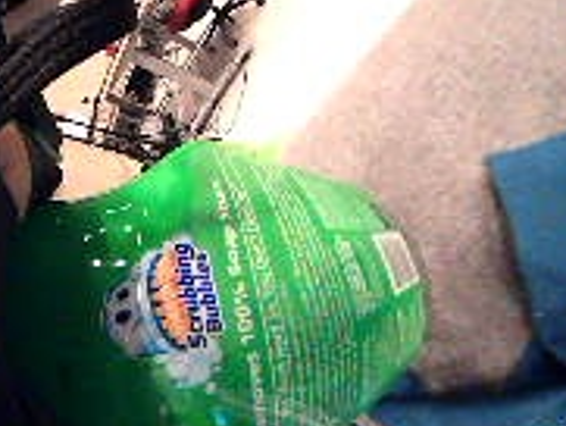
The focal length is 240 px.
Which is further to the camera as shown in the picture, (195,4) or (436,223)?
(195,4)

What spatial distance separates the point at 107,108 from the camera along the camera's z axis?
103.60 inches

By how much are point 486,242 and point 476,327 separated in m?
0.063

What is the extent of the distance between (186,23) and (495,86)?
216.5 centimetres

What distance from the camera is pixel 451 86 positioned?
0.453 feet

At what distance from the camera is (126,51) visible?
1075 mm

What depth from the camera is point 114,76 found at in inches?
46.17

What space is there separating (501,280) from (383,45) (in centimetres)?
22.9

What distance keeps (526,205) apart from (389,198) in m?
0.102

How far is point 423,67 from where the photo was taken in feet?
0.501

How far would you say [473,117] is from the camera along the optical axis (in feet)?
0.424

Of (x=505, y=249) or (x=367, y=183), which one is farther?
(x=367, y=183)

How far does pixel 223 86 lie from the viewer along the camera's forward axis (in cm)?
150.3

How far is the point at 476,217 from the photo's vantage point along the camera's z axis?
0.133m

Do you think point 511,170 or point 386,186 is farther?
point 386,186

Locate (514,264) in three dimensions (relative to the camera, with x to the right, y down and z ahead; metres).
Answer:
(0.149, 0.046, 0.114)

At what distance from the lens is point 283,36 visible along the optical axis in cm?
119.8

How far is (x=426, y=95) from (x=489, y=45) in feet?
0.236

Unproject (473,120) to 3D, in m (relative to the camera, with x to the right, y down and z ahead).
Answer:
(0.140, -0.061, 0.130)

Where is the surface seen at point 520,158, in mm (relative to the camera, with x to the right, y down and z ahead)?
(152, -25, 103)

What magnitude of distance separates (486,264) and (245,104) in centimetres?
148.1
